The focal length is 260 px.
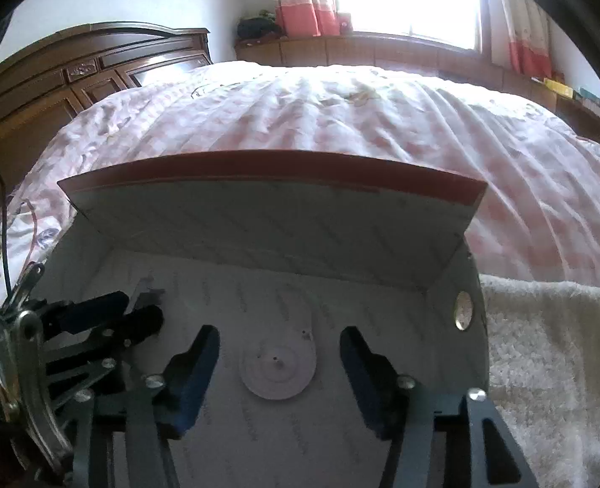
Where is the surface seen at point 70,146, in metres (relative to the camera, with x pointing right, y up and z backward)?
(-0.482, 0.227, -0.359)

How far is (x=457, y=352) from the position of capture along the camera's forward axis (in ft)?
0.301

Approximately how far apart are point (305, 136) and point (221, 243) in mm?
166

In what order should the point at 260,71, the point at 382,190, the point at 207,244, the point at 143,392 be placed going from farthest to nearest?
1. the point at 260,71
2. the point at 207,244
3. the point at 382,190
4. the point at 143,392

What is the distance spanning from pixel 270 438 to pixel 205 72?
105.1 centimetres

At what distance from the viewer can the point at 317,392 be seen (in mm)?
115

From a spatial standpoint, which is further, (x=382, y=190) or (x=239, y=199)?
(x=239, y=199)

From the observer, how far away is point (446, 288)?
116 millimetres

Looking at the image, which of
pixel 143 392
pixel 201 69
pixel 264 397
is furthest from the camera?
pixel 201 69

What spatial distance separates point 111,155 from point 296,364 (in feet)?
1.710

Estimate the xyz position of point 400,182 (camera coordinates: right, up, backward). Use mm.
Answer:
(36, 22, -86)

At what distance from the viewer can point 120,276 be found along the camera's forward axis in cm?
18.0

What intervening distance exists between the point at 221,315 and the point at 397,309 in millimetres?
106

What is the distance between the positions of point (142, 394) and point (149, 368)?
0.287ft

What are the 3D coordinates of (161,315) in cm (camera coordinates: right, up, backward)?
(-9.0, -4.6, -14.6)

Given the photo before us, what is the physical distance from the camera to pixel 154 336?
0.142m

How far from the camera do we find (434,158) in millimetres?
223

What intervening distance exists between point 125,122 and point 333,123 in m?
0.530

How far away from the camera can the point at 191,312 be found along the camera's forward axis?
0.500ft

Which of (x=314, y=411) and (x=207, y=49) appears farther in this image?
(x=207, y=49)

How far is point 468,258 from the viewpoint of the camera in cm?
9.5

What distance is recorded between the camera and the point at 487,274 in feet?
0.477
